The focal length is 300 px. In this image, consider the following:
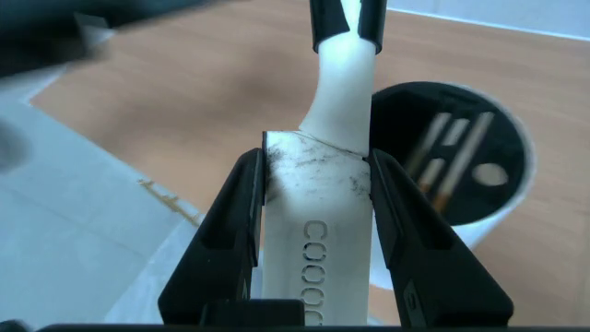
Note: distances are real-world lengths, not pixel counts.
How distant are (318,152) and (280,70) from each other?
1.962 feet

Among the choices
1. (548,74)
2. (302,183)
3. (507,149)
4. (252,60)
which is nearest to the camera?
(302,183)

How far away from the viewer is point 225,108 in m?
0.647

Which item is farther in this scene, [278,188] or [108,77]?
[108,77]

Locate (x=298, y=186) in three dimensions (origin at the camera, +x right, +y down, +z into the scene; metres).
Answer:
(0.002, 0.008, 0.125)

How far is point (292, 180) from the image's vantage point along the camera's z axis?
126 millimetres

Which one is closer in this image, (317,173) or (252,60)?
(317,173)

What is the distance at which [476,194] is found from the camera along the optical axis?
0.732 ft

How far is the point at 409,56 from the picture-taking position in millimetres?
620

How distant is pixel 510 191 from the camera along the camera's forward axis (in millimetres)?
218

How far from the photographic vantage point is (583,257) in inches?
13.87

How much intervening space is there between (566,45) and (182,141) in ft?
2.446

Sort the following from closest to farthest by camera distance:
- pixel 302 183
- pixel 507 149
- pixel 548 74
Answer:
1. pixel 302 183
2. pixel 507 149
3. pixel 548 74

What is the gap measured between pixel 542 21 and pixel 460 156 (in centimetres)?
49.5

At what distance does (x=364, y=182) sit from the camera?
12.7cm

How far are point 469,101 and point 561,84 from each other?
1.302 feet

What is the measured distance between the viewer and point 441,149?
0.248 metres

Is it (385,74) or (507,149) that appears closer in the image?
(507,149)

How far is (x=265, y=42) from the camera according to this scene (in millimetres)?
766

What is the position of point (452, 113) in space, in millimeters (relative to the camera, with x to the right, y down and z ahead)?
(140, -47, 262)

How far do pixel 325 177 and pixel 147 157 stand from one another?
57.7cm

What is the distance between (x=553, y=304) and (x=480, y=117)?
25.0cm

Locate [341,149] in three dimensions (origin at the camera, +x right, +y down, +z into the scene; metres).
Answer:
(0.021, -0.007, 0.127)
